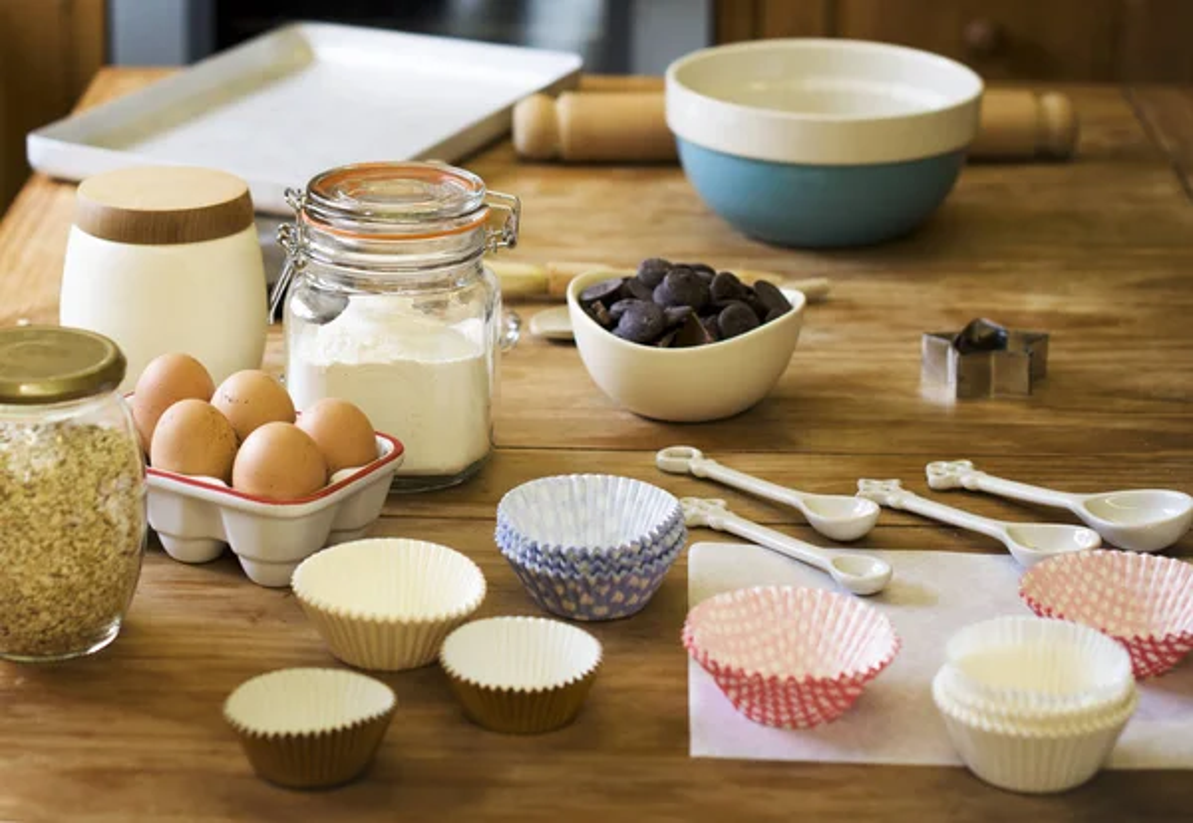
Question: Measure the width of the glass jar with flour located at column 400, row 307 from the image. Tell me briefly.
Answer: Maybe 0.11 m.

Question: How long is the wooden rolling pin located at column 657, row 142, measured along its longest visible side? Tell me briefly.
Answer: About 0.41 m, I think.

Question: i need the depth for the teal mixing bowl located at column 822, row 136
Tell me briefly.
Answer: About 1.68 m from the camera.

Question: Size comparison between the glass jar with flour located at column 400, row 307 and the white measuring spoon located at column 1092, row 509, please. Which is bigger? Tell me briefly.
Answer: It'd be the glass jar with flour.

